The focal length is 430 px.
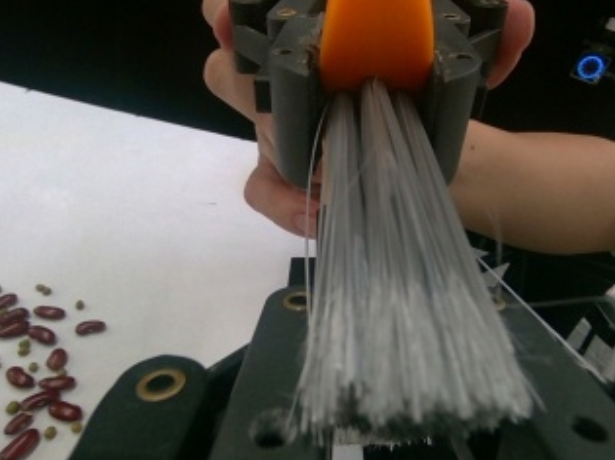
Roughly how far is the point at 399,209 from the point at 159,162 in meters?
0.401

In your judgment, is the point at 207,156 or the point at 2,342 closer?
the point at 2,342

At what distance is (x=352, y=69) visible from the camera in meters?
0.092

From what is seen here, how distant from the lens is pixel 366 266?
0.066 m

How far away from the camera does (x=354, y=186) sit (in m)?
0.078

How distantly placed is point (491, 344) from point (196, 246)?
0.302 m

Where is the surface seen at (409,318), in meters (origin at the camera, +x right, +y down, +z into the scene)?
(0.014, 0.012, 0.058)

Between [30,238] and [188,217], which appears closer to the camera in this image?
[30,238]

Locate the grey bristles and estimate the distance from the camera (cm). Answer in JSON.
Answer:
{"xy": [403, 318], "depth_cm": 5.7}

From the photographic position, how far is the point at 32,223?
315 millimetres

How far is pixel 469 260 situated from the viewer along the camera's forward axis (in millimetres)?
64

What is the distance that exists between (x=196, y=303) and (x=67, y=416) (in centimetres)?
9.9

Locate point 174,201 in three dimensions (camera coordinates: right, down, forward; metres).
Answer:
(-0.118, -0.025, 0.382)

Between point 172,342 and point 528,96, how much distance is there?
3.156ft

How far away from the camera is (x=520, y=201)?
29.7 cm

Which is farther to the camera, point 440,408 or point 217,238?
point 217,238

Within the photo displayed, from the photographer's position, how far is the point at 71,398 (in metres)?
0.216

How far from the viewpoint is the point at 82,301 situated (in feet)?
0.868
